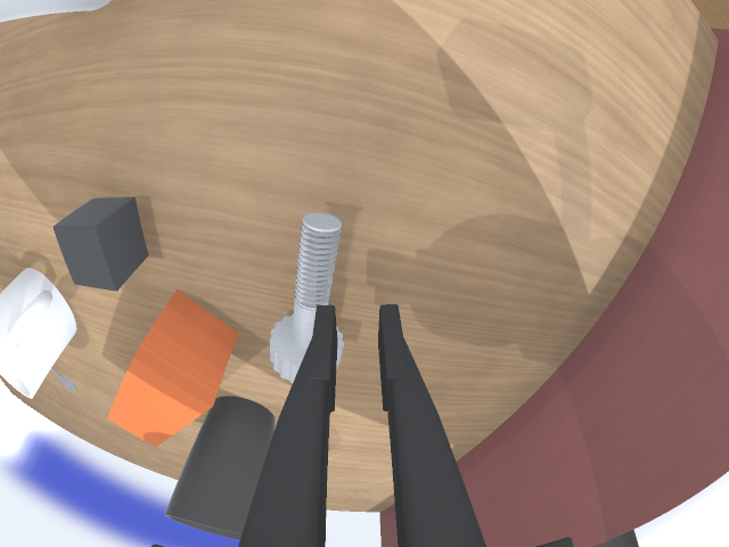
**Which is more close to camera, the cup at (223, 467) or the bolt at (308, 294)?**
the bolt

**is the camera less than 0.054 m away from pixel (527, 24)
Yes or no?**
no

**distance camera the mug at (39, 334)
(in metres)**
about 0.129 m

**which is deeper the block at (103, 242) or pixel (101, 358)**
pixel (101, 358)

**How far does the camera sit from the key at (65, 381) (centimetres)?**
about 23.0 cm

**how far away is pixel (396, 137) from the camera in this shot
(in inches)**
about 4.5 in

